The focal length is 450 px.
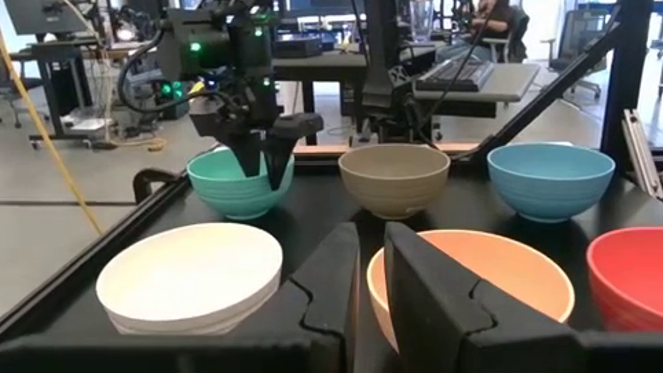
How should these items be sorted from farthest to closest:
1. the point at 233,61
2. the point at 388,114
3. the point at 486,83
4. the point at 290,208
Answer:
the point at 486,83 → the point at 388,114 → the point at 290,208 → the point at 233,61

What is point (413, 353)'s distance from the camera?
0.084 m

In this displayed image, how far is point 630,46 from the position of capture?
652 millimetres

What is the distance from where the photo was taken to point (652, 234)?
0.394 metres

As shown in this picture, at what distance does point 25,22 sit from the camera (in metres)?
3.523

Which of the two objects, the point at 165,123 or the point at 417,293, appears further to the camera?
the point at 165,123

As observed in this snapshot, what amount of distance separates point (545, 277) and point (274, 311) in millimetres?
337

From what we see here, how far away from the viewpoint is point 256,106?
20.62 inches

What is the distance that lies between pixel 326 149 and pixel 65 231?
6.926ft

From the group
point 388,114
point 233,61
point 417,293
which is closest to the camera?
point 417,293

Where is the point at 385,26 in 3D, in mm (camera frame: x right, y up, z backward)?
(85, 249, -684)

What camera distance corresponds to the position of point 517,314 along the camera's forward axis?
0.063 m

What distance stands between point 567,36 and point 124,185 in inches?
158.90

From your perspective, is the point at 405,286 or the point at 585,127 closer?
the point at 405,286

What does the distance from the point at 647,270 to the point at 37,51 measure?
4.358m

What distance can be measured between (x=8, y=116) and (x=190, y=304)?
5.518m

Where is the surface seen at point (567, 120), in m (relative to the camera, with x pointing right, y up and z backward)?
(1.873, 0.525, -3.498)

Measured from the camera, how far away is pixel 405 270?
0.284 feet

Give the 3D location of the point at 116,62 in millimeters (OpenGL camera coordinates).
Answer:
(-1925, 1108, -3915)

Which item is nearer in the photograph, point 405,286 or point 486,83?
point 405,286

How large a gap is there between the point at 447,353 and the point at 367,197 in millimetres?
493

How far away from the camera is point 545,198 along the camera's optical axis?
0.516 meters

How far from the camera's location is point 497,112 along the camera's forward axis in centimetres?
106.5
